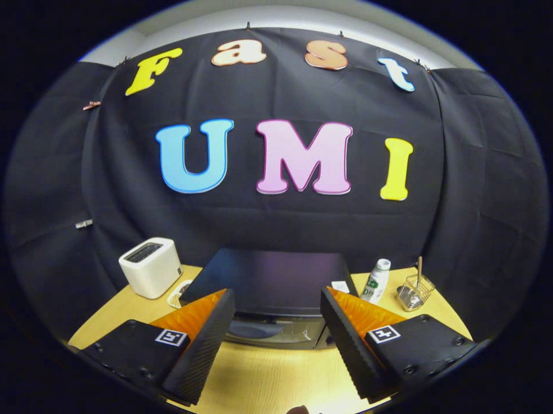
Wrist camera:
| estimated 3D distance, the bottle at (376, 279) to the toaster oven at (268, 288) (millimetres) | 308 |
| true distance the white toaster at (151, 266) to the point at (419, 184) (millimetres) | 1183 |
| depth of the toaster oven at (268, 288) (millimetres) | 311 |
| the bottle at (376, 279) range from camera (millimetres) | 420 |
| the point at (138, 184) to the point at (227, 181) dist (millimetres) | 423 |
